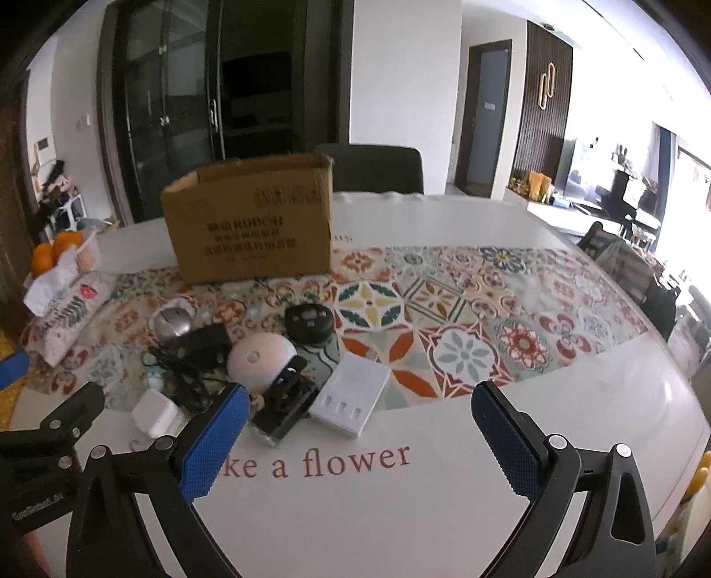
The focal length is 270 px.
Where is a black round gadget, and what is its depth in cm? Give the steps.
Position in the image: (309, 320)
Endpoints: (284, 325), (334, 325)
Size in the image = 334 − 284 = 50 px
Real size ≈ 5.4 cm
Distance = focal length × real size ÷ size in the image = 270 × 5.4 ÷ 50 = 29.2 cm
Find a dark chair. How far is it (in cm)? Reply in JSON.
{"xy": [378, 169], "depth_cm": 79.8}
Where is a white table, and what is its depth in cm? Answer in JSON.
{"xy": [400, 511], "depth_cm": 16.5}
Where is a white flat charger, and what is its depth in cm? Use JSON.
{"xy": [351, 394], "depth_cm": 23.1}
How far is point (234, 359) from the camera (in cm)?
23.5
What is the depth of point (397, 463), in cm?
19.7
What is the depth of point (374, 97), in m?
1.109
